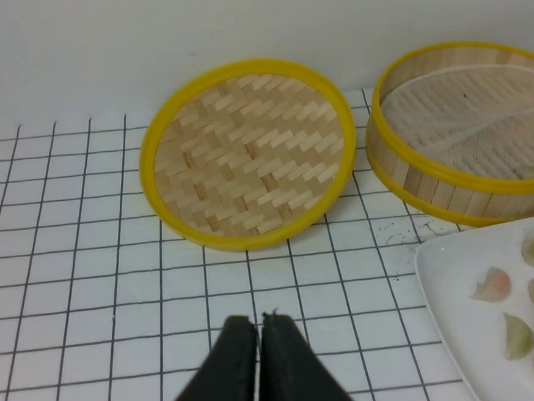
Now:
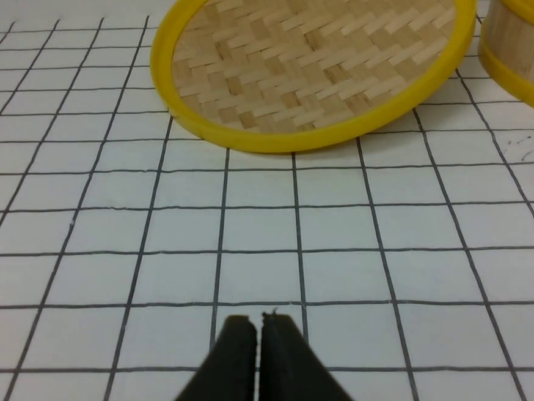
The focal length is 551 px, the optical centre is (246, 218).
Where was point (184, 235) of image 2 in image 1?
[185, 319]
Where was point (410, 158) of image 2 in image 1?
[319, 246]
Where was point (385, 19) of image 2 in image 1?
[299, 138]
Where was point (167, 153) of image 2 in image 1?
[163, 254]
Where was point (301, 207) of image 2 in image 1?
[254, 291]
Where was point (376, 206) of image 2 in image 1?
[299, 287]
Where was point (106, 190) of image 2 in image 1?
[129, 288]
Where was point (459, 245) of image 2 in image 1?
[347, 312]
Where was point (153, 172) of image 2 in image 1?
[157, 270]
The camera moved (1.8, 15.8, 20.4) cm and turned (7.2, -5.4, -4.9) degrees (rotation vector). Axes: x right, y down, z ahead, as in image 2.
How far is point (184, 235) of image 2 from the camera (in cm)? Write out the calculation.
In image 1: (185, 319)
Lens distortion: small
Without the rotation = (185, 319) rotated by (-7.2, 5.4, 4.9) degrees = (225, 388)
Parallax in y = 388 - 235 = 153 px
Pixels from centre = 388 - 218 = 170 px
Depth = (focal length * move down - pixels from centre * move ahead) / parallax = (551 * 15.8 - 170 * 20.4) / 153 = (8705.8 - 3468) / 153 = 5237.8 / 153 = 34.2 cm
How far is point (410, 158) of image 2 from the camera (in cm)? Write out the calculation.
In image 1: (319, 246)
Lens distortion: small
Without the rotation = (319, 246) rotated by (-7.2, 5.4, 4.9) degrees = (368, 326)
Parallax in y = 326 - 158 = 168 px
Pixels from centre = 326 - 218 = 108 px
Depth = (focal length * move down - pixels from centre * move ahead) / parallax = (551 * 15.8 - 108 * 20.4) / 168 = (8705.8 - 2203.2) / 168 = 6502.6 / 168 = 38.7 cm
